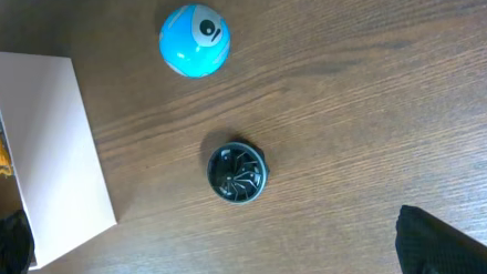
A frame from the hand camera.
For the fingertips to be even with the blue ball, the arm must advance 20.2 cm.
Measured left/right from the fingertips, the blue ball sits 1.0 cm left.
